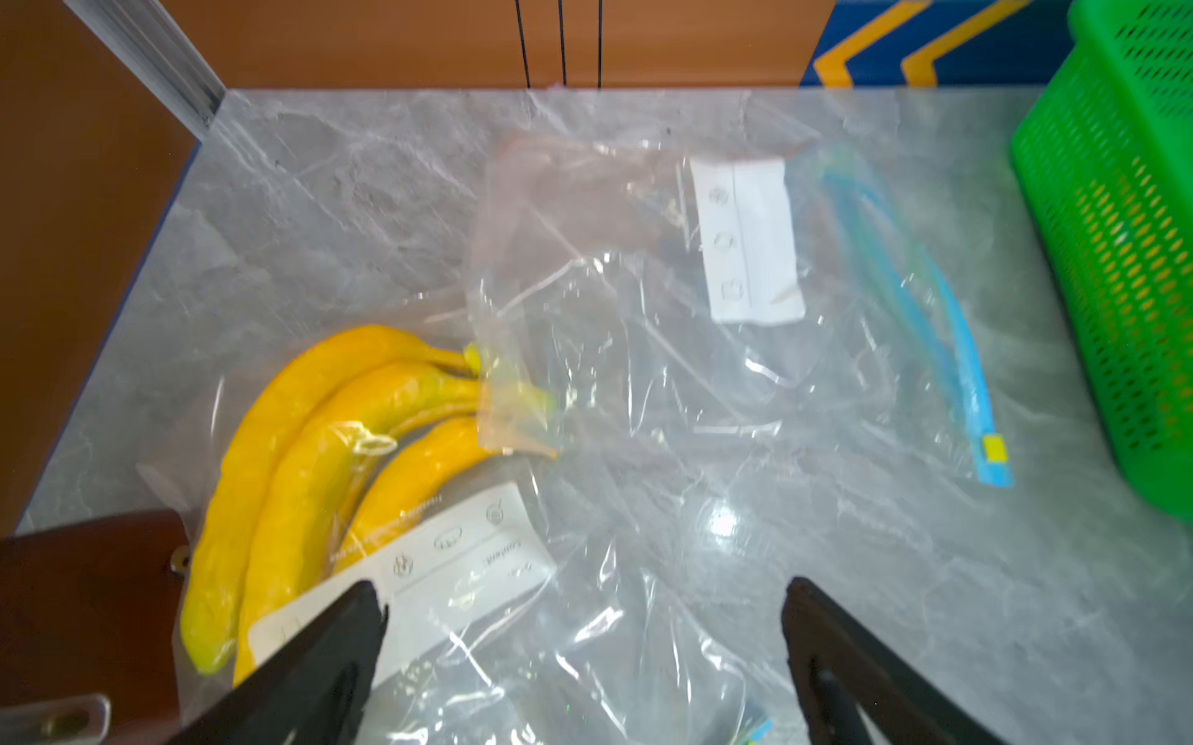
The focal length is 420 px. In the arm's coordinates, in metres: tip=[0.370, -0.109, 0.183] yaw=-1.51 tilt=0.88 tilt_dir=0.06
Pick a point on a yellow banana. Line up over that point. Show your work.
Yellow banana: at (391, 401)
Where the gripper would land: (586, 576)
Offset right in the image ≈ -0.111 m
Offset up in the image ≈ 0.087 m
Image right, in the arm's axes = (cos(yaw), sin(yaw)) = (cos(-1.51), sin(-1.51)) = (0.061, -0.998)
Image up, in the arm's axes = (-sin(yaw), cos(yaw)) = (0.998, 0.061)
Move = offset right × image right + offset up × image up = -0.111 × (0.061, -0.998) + 0.087 × (0.998, 0.061) = (0.080, 0.116) m
New position = tip + move = (0.370, -0.109) + (0.080, 0.116) = (0.450, 0.007) m
Distance to move = √(0.080² + 0.116²) = 0.141 m
Already lined up (within 0.02 m)? 0.141 ≥ 0.02, so no
